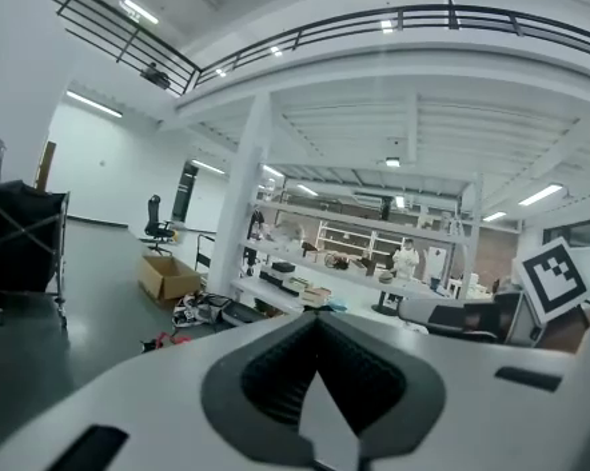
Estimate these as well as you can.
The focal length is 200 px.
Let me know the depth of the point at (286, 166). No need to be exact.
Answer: 2.1 m
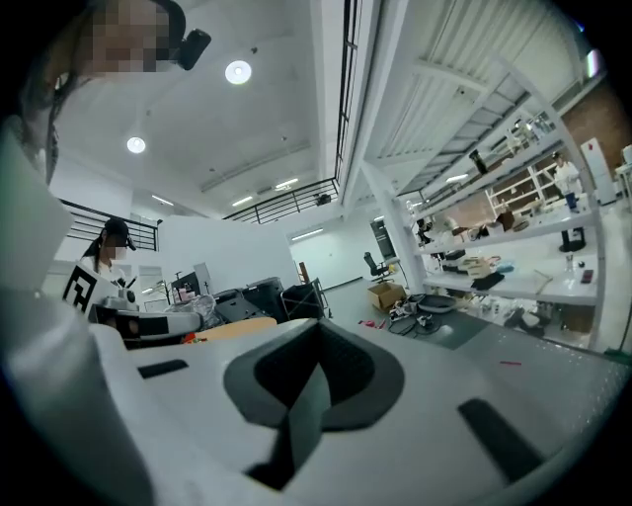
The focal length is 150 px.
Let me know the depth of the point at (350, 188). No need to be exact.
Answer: 3.7 m
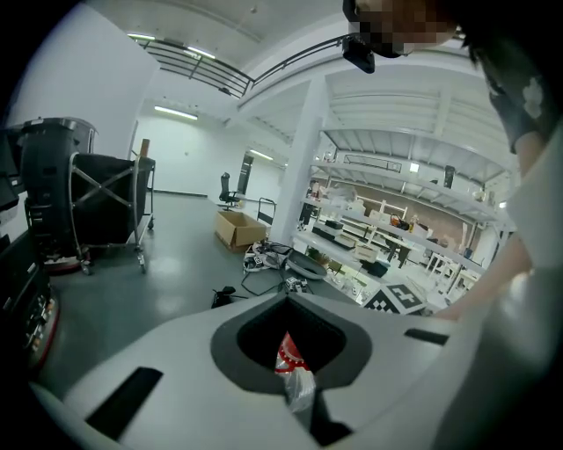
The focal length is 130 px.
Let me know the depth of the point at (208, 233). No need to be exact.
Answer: 1.8 m
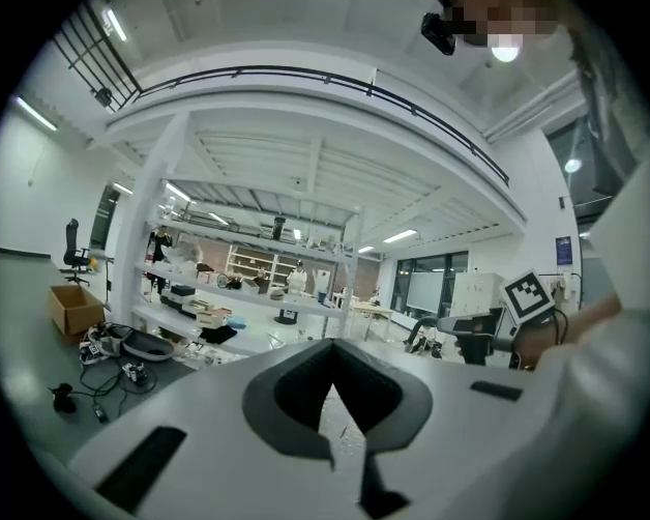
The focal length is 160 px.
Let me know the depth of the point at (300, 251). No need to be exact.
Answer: 1.2 m
